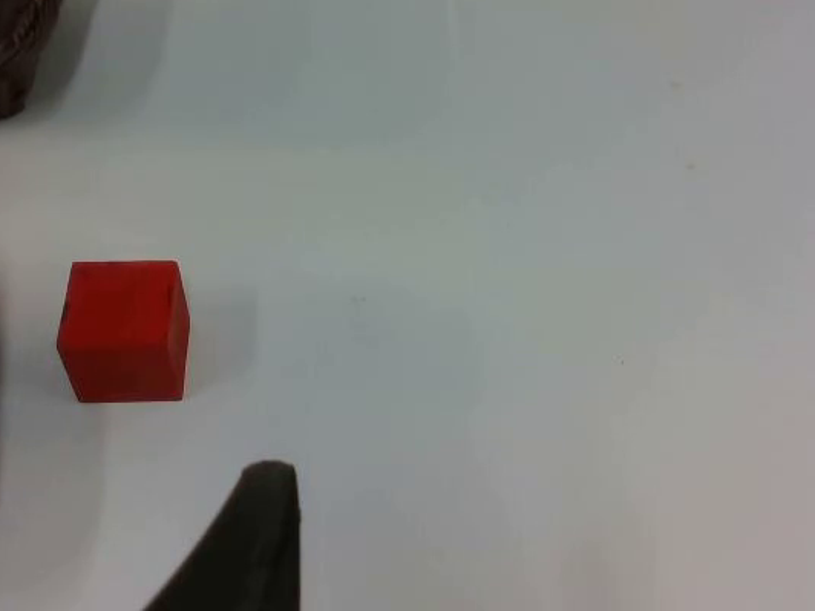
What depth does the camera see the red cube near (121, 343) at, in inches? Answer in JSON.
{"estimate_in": 15.8}
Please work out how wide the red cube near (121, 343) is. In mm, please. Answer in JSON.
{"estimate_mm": 60}
